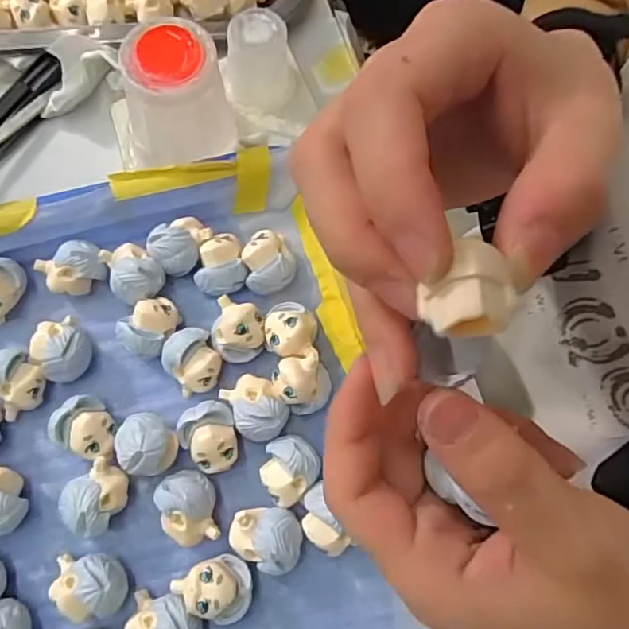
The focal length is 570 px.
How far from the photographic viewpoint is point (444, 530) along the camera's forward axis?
16.6 centimetres

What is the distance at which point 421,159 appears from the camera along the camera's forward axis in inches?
4.75

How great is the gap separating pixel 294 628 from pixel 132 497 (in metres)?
0.08

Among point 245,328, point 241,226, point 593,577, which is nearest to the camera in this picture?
point 593,577

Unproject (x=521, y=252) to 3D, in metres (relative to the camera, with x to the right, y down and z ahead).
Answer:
(0.044, -0.014, 0.129)

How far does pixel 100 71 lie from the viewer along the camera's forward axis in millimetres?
291

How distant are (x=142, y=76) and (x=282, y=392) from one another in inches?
5.49

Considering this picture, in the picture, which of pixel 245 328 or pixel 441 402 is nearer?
pixel 441 402

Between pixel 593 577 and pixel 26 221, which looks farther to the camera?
pixel 26 221

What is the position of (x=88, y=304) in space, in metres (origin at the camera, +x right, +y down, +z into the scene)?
(-0.107, -0.004, 0.262)

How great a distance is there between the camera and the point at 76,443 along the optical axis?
224 mm

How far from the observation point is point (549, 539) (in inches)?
5.77

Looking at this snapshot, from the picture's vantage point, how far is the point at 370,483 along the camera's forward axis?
163mm

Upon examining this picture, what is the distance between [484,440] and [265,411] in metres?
0.11

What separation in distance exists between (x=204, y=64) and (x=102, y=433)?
15.5cm

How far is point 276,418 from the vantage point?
23.4cm

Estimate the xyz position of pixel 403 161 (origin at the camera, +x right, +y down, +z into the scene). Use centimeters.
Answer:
(1.8, -3.2, 12.1)

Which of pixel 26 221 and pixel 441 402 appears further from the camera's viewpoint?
pixel 26 221

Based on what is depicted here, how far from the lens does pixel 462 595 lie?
0.504 feet

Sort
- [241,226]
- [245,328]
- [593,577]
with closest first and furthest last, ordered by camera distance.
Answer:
[593,577] → [245,328] → [241,226]

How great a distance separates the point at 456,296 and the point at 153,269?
163 mm

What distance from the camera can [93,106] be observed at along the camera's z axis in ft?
0.98

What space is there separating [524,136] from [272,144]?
5.79 inches
